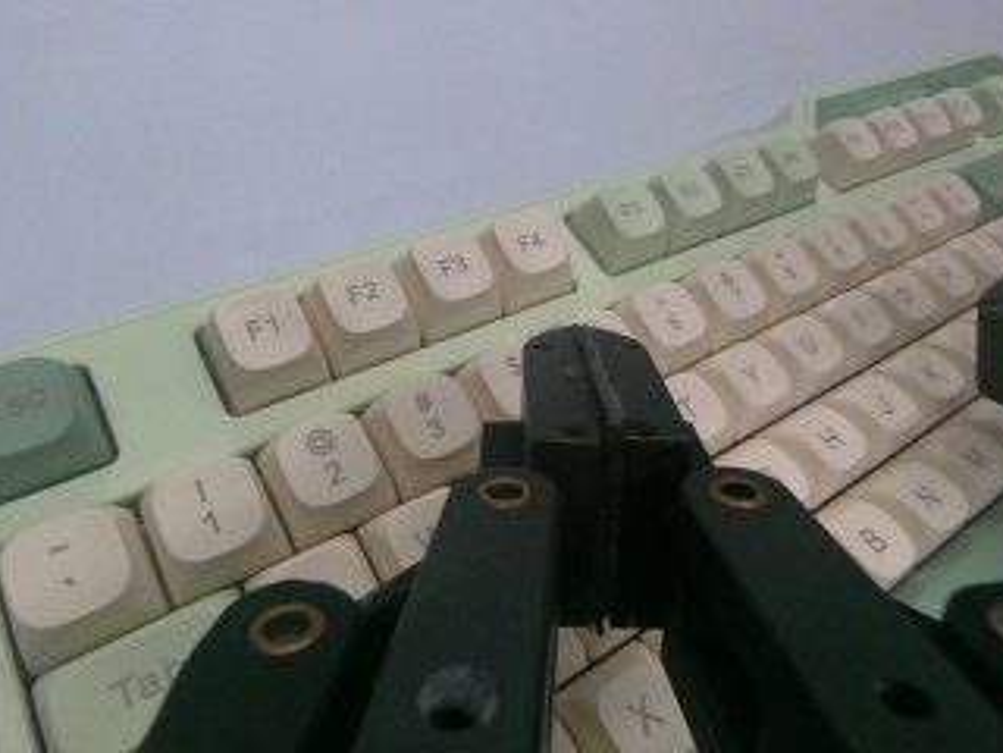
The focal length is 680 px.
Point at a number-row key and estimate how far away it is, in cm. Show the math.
Pixel: (421, 425)
Opposite edges: (383, 455), (470, 411)
Size in the image = √((470 - 383)² + (455 - 411)²) = 97 px
True size ≈ 1.6 cm
Distance = focal length · true size / size in the image = 680 · 1.6 / 97 = 11.2 cm
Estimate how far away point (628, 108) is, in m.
0.253
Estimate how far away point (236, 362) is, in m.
0.113
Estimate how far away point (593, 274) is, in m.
0.154
